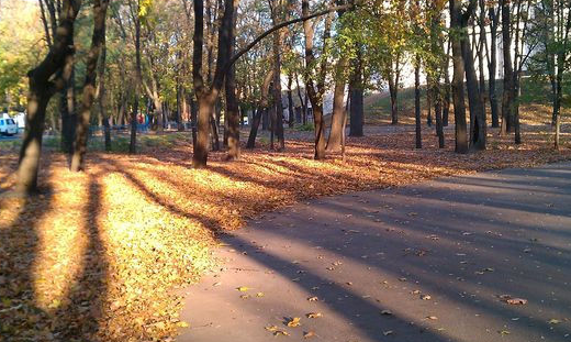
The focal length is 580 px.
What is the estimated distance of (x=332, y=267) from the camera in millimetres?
7437

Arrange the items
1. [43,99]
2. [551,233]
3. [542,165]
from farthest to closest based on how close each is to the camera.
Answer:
[542,165], [43,99], [551,233]

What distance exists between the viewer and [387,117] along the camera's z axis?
53551 millimetres

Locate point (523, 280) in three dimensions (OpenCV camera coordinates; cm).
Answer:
(264, 122, 634)

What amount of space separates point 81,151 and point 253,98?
1765 cm

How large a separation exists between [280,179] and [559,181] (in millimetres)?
7300

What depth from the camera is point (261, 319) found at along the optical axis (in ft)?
18.6

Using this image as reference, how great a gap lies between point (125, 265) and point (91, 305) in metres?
1.36

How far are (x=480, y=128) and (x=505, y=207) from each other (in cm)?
1325

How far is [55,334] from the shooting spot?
5384mm

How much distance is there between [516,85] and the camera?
1153 inches

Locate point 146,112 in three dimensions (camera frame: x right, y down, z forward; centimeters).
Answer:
(-1730, -725, 7259)

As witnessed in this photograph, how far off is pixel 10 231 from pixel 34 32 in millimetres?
28833

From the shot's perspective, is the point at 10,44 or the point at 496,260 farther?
the point at 10,44

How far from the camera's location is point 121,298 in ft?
21.0

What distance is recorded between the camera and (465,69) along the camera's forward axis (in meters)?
24.2

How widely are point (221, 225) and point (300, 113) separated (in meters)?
67.7

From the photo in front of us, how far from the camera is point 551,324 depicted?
16.4 feet

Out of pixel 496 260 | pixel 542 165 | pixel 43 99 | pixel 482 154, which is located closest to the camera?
pixel 496 260

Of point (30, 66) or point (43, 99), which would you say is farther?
point (30, 66)

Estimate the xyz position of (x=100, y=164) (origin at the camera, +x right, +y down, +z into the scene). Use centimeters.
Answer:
(-592, -21, 1866)

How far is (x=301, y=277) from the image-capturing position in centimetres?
708
